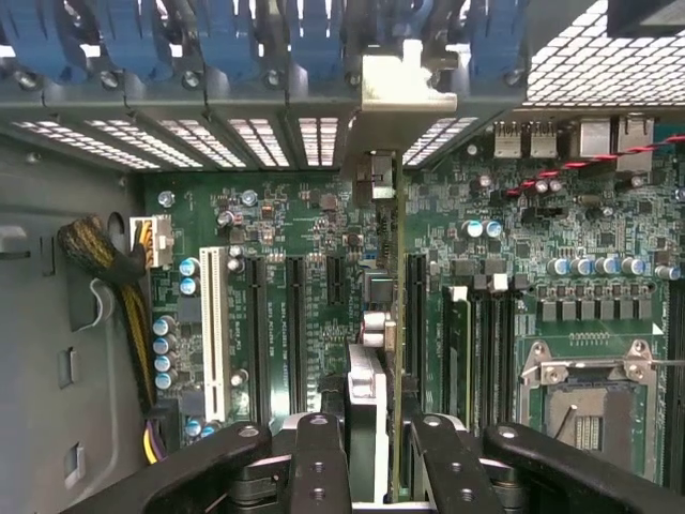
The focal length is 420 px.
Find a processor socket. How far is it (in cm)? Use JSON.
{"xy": [582, 401], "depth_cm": 22.3}
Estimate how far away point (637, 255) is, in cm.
22.3
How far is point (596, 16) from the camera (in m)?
0.107
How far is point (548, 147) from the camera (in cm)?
20.2
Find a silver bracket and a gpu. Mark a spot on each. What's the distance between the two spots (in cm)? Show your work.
Silver bracket: at (398, 87), depth ≈ 10.3 cm
Gpu: at (370, 407), depth ≈ 12.3 cm
Gap across the image ≈ 8.6 cm
Depth gap = 12.3 - 10.3 = 2.0 cm
Total distance = √(gap across the image² + depth gap²) = √(8.6² + 2.0²) = 8.8 cm
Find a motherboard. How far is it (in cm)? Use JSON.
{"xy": [277, 213], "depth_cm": 21.4}
